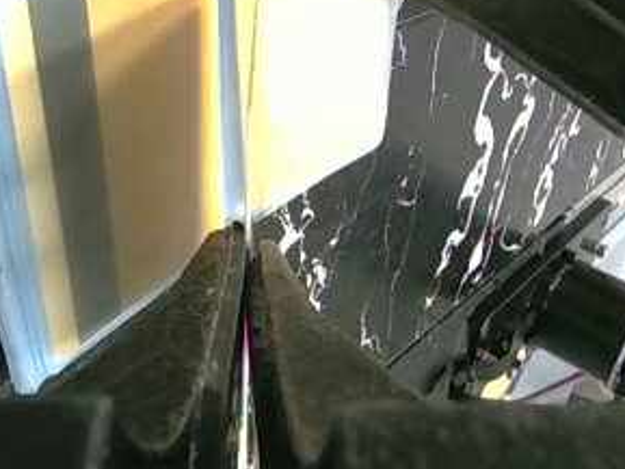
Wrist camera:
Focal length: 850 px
What's the 3D distance the point at (487,238) to the point at (435,35)? -> 169 mm.
I'd like the distance from the camera to the point at (487,238). -> 440 mm.
How much deeper does the point at (284,240) sit in the image than the point at (83,68)? -> 113 mm.
Given the point at (435,35) and the point at (504,171), return the one farther from the camera. -> The point at (504,171).
